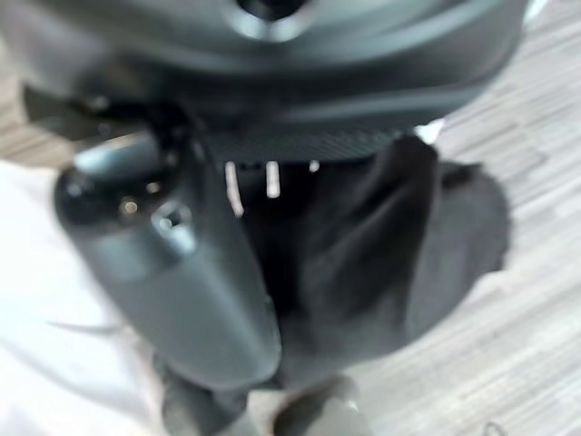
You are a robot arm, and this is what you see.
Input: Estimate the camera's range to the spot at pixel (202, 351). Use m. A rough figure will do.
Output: I'd estimate 0.09 m.
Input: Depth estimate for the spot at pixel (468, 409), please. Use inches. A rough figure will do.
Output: I'd say 24 in.
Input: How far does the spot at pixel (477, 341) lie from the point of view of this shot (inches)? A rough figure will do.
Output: Its depth is about 25 in.
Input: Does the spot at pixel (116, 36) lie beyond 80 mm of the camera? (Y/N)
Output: N
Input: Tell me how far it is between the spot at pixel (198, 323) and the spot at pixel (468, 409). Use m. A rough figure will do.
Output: 0.78 m
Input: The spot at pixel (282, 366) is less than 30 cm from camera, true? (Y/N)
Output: Y
